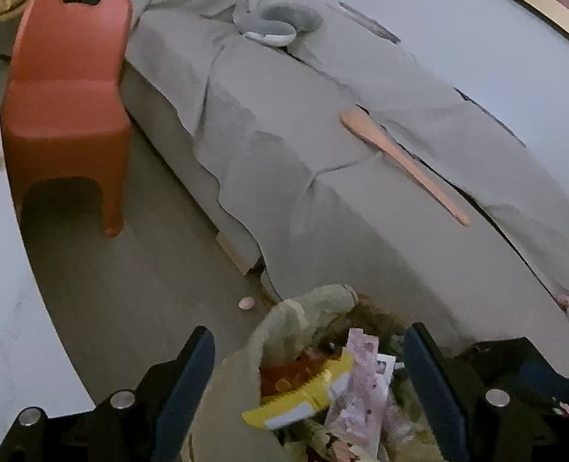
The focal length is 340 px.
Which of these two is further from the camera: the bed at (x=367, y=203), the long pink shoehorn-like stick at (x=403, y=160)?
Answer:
That would be the long pink shoehorn-like stick.
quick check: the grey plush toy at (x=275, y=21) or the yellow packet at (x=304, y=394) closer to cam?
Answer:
The yellow packet, by the look of it.
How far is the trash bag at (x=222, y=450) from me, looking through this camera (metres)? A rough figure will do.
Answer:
The trash bag at (x=222, y=450) sits about 0.21 m away.
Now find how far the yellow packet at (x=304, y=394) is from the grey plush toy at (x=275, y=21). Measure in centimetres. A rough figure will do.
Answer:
I'd say 133 cm.
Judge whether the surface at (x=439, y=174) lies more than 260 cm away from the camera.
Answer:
No.
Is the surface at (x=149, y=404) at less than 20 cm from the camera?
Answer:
Yes.
